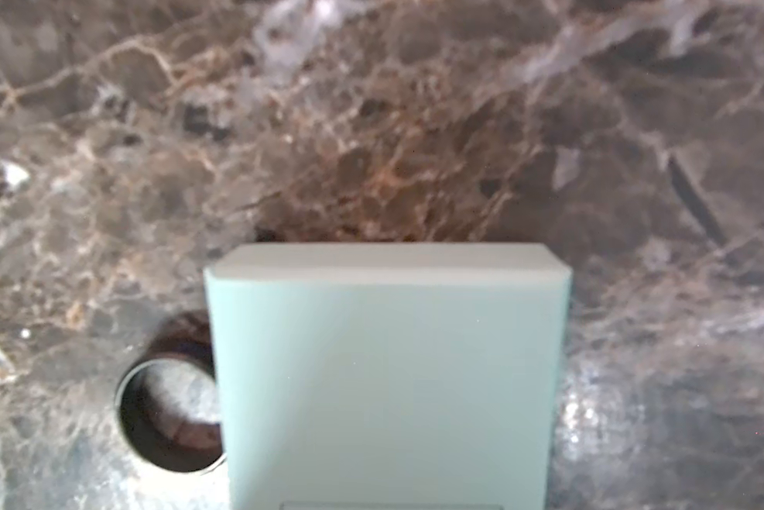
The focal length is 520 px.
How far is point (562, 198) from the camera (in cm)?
8.6
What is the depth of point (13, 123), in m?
0.090
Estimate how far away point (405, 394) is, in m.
0.077
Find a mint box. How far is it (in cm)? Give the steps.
Location: (389, 404)
Opposite edges: (228, 485), (546, 485)
Apparent size = 546 - 228 = 318 px
Real size: about 4.9 cm
Distance = focal length * real size / apparent size = 520 * 4.9 / 318 = 8.0 cm
